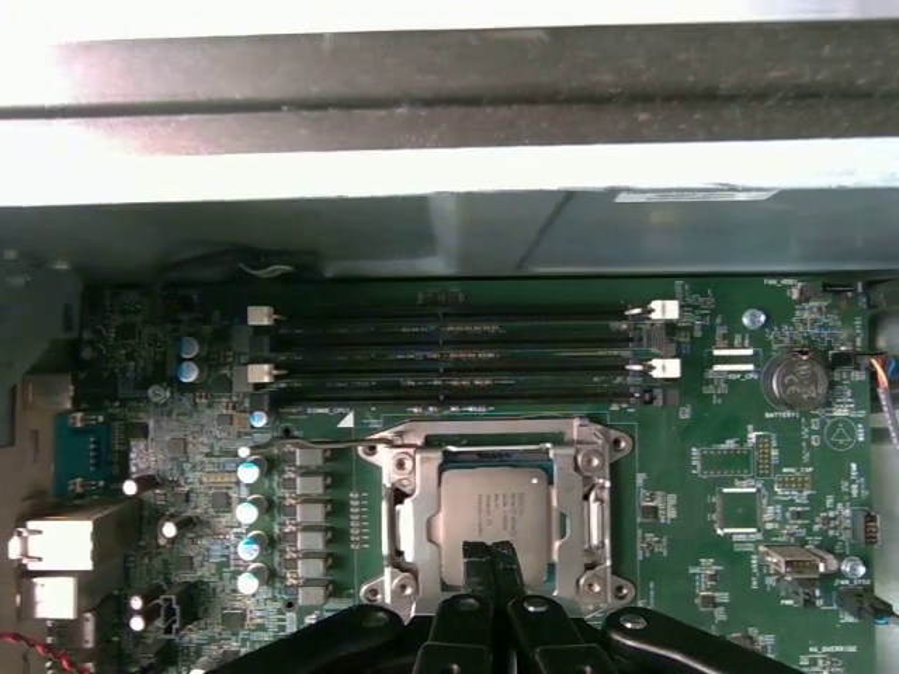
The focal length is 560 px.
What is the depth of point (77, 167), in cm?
6.4
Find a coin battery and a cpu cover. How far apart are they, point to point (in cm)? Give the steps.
Coin battery: at (791, 379), depth ≈ 20.4 cm
Cpu cover: at (406, 485), depth ≈ 20.8 cm
Difference in the image plane ≈ 14.8 cm
Depth difference = 20.8 − 20.4 = 0.4 cm
Distance = √(difference in the image plane² + depth difference²) = √(14.8² + 0.4²) = 14.8 cm
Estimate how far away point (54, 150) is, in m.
0.064
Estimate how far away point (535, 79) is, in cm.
6.2
